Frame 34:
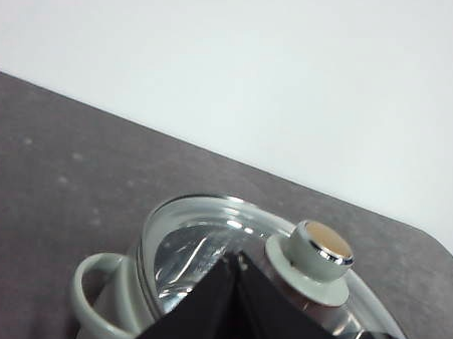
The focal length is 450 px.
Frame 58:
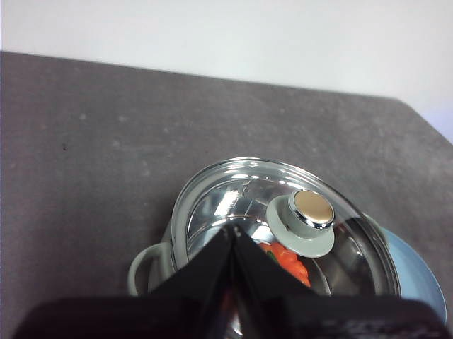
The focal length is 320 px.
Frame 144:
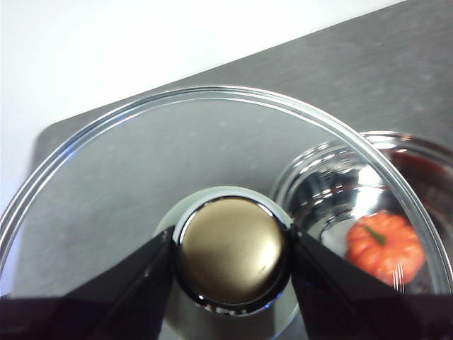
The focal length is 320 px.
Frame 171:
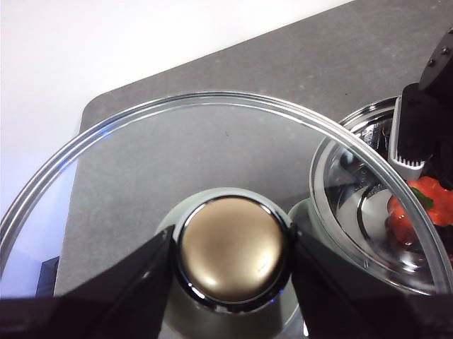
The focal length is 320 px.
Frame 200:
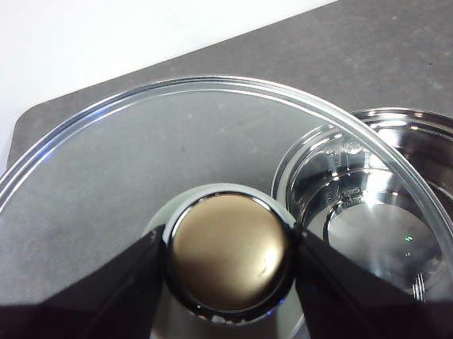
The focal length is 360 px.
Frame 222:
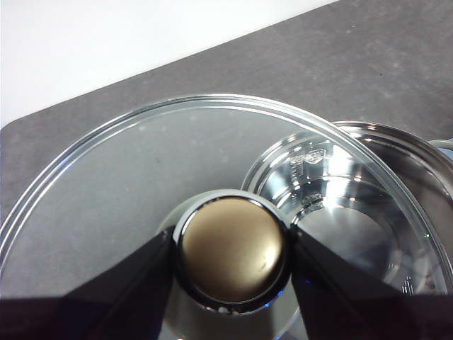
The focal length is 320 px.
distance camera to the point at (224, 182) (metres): 0.54
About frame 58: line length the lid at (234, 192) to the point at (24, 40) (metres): 0.56
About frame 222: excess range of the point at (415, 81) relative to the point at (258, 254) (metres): 0.51
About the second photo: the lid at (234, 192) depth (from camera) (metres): 0.39
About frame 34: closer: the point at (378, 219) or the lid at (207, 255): lid at (207, 255)
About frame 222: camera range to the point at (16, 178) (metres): 0.65
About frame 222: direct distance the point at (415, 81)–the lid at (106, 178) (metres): 0.61
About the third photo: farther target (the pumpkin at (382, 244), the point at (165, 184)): point at (165, 184)
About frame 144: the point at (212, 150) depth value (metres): 0.64
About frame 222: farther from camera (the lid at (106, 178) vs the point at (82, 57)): point at (82, 57)
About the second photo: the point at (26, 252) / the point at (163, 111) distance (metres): 0.37
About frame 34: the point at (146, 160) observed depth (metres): 0.75
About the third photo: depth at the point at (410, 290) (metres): 0.34
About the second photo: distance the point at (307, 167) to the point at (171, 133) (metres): 0.29
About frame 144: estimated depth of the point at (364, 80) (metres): 0.67
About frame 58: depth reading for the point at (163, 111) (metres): 0.66
